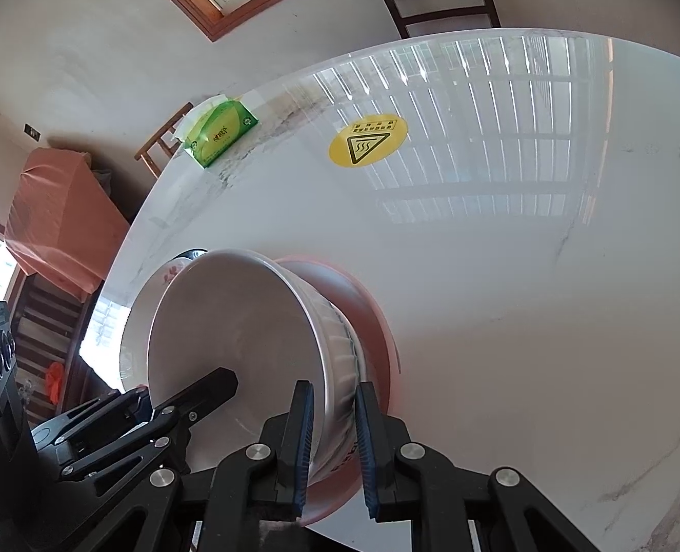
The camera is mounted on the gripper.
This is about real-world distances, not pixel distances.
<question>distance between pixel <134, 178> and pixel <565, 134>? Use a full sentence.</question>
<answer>Measured in 3D, the distance from pixel <134, 178> to pixel <565, 134> is 251 cm.</answer>
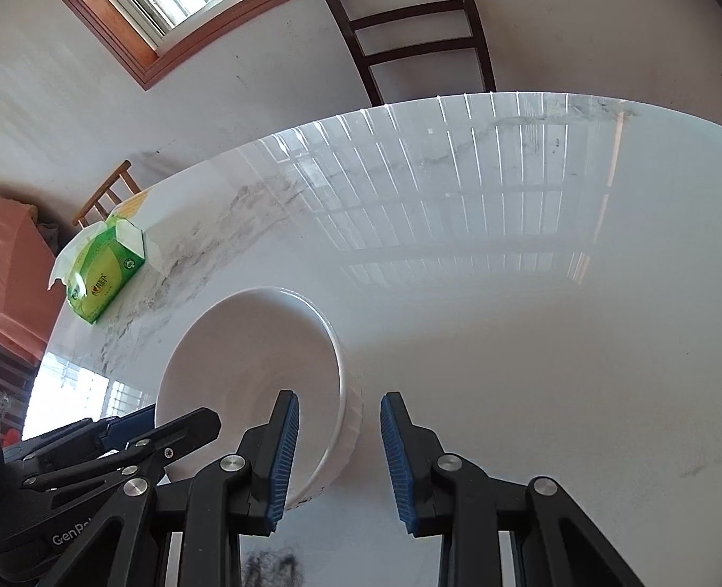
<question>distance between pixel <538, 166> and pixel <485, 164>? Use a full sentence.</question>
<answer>Measured in 3D, the distance from pixel <538, 166> to pixel <485, 164> is 4 cm.</answer>
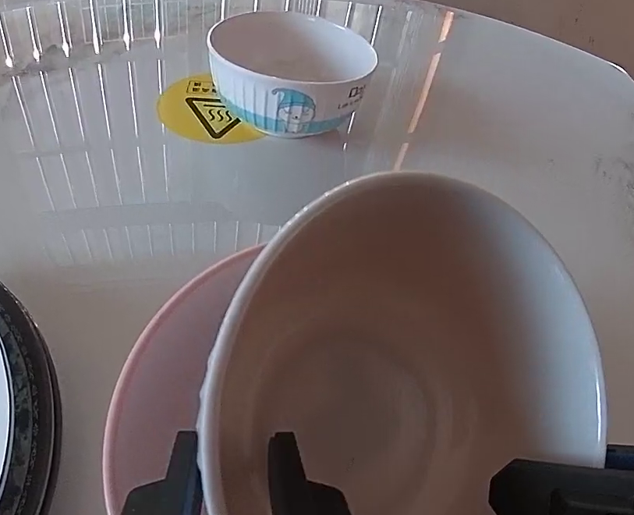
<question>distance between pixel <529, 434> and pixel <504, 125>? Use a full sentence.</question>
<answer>Measured in 3D, the distance from pixel <529, 434> to pixel <504, 125> is 35 cm.</answer>
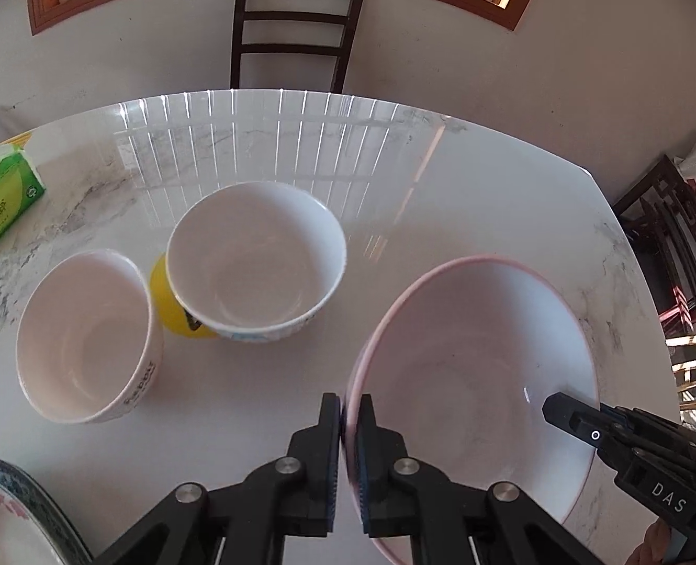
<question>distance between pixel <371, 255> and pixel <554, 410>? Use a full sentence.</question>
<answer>Measured in 3D, the distance from pixel <371, 255> to pixel <554, 410> is 19 cm.</answer>
